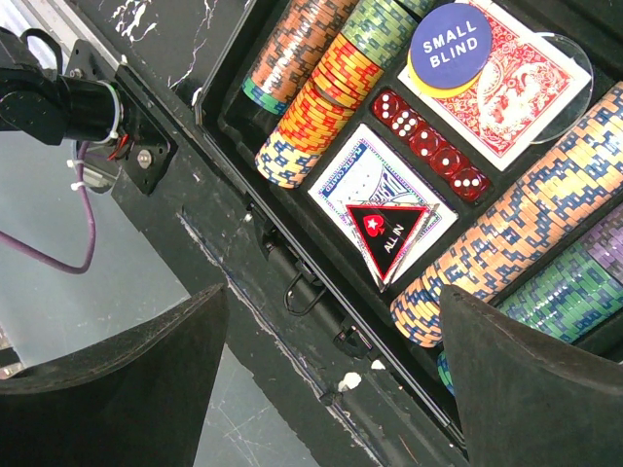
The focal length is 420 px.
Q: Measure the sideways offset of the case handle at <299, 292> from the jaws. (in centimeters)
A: 2.7 centimeters to the left, more or less.
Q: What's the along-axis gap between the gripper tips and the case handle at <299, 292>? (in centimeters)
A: Something like 10.3 centimeters.
